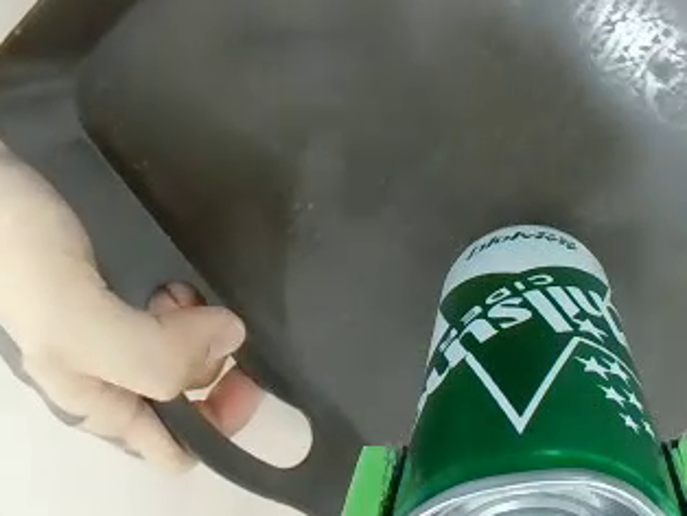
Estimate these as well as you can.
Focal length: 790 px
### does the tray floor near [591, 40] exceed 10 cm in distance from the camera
yes

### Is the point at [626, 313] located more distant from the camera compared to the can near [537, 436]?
yes

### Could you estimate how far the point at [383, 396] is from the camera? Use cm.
It's roughly 29.7 cm from the lens.

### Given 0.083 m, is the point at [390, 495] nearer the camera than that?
no

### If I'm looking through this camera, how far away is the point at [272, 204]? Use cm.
It's roughly 27.9 cm from the lens.

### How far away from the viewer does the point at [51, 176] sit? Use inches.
About 10.7 in.

